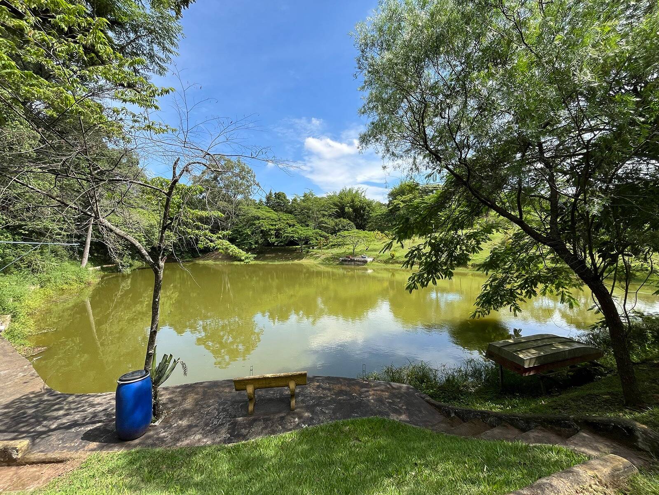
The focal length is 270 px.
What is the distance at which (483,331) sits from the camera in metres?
7.97

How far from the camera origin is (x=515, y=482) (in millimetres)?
1667

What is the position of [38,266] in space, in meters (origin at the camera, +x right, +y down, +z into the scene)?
(-12.23, 0.79, 11.56)

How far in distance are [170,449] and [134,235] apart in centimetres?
444

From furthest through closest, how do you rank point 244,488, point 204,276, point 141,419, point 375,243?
point 375,243 → point 204,276 → point 141,419 → point 244,488

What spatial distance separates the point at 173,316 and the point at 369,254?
1999cm

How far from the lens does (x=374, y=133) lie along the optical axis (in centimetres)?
404

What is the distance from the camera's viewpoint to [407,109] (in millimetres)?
3729

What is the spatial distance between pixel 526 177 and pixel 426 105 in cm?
147

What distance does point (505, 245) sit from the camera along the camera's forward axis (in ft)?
18.1

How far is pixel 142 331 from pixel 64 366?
8.54 ft

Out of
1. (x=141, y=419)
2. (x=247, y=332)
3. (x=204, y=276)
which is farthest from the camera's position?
(x=204, y=276)

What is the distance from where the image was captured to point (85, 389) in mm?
4914

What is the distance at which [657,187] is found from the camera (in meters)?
2.69

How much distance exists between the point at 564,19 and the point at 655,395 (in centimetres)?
435

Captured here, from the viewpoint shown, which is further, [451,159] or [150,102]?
[150,102]

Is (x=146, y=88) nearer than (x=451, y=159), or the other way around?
(x=451, y=159)

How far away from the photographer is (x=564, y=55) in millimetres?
2510

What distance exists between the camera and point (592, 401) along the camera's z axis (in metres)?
3.47

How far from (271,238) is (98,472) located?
26.9 metres

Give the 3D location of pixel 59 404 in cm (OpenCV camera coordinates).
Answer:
(-369, 213, 375)

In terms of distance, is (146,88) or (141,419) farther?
(146,88)

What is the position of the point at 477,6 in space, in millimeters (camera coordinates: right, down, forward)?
(1629, -2656, 3031)
